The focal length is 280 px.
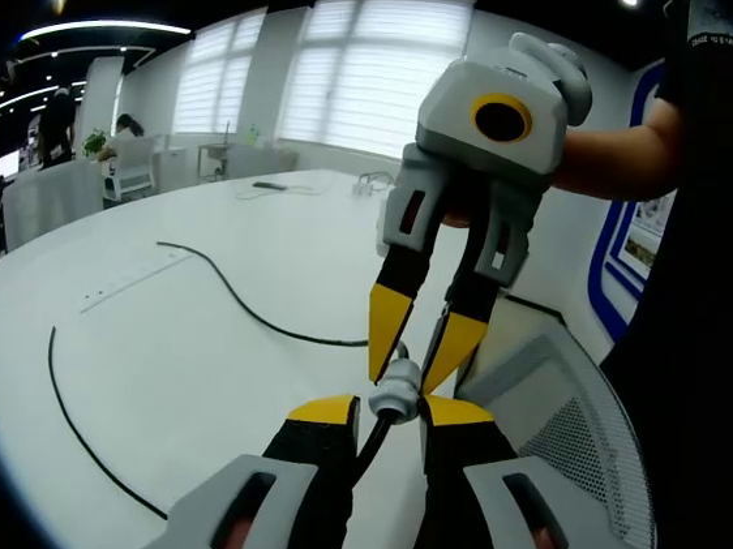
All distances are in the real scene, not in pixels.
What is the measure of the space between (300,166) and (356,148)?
2.129 ft

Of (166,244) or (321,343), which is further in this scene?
(166,244)

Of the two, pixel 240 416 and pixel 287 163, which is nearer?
pixel 240 416

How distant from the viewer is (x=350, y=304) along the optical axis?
501mm

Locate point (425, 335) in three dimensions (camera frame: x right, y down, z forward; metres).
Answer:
(0.101, 0.105, 0.458)

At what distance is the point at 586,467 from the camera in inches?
5.21

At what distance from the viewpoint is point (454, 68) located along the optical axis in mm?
91

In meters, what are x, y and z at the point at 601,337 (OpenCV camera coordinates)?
(1.714, 0.471, 1.445)

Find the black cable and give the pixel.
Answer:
[368, 447]

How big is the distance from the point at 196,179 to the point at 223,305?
3545 millimetres

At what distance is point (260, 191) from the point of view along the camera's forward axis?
1.140 metres

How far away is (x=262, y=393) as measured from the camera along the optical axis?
293 mm

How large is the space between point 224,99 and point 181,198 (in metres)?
3.012

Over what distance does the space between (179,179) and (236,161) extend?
2279 millimetres

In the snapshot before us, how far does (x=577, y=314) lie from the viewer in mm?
1922

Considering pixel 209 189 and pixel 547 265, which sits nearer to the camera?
pixel 209 189

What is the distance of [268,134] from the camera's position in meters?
2.747

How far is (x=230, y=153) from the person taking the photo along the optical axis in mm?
1357
